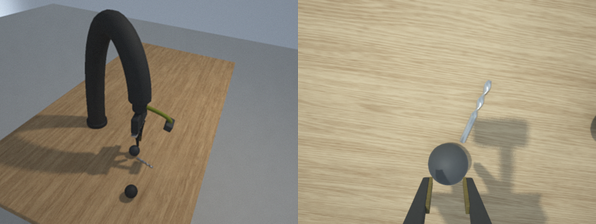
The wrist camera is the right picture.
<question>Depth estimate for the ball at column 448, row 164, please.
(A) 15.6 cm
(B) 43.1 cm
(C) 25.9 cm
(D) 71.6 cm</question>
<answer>(A) 15.6 cm</answer>
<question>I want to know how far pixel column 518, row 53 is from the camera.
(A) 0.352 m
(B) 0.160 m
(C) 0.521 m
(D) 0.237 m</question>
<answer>(B) 0.160 m</answer>
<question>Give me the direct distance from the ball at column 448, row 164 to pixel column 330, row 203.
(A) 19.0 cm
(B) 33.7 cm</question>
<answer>(A) 19.0 cm</answer>
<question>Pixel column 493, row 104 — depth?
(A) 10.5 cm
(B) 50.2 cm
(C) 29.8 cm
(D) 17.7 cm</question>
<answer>(D) 17.7 cm</answer>
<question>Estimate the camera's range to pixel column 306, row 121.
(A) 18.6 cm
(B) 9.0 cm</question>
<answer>(A) 18.6 cm</answer>
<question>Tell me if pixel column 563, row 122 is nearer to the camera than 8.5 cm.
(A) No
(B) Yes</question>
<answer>(A) No</answer>
